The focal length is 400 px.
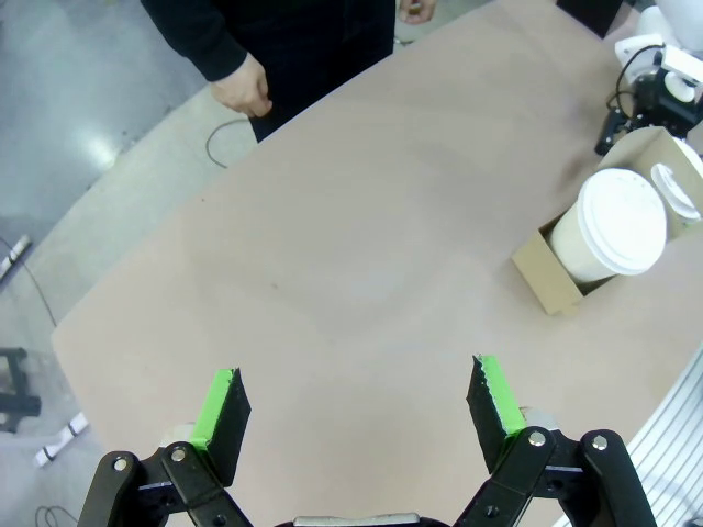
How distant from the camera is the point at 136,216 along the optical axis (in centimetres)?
157.7

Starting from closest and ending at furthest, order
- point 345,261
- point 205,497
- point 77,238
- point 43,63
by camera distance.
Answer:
point 205,497 → point 345,261 → point 77,238 → point 43,63

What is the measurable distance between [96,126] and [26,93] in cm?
103.1

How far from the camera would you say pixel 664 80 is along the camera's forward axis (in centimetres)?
30.9

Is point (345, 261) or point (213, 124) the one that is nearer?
point (345, 261)

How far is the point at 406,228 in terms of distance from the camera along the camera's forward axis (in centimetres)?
46.0

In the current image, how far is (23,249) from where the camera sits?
62.01 inches

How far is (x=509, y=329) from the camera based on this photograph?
1.370 ft

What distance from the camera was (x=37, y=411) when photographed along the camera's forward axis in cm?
141.5

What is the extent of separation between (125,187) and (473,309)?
1.733m

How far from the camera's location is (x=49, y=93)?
6.072ft

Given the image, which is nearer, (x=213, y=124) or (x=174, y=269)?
(x=174, y=269)

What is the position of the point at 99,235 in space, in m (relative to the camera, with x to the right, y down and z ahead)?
(-1.158, -0.156, 1.576)

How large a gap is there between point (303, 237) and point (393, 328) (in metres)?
0.150

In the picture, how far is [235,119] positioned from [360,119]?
1.349m

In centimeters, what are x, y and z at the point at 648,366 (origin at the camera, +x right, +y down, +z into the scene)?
(36.8, 12.0, 38.6)

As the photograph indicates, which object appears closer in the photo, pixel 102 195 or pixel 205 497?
pixel 205 497

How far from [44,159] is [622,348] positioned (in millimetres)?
2539

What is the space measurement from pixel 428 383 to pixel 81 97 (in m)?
2.431

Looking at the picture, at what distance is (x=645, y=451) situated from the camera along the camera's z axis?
1.542 feet

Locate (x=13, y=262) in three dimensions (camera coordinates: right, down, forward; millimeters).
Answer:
(-1807, -35, 1581)

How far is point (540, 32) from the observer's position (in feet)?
1.744

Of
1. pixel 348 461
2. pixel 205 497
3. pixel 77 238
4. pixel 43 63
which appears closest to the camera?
pixel 205 497
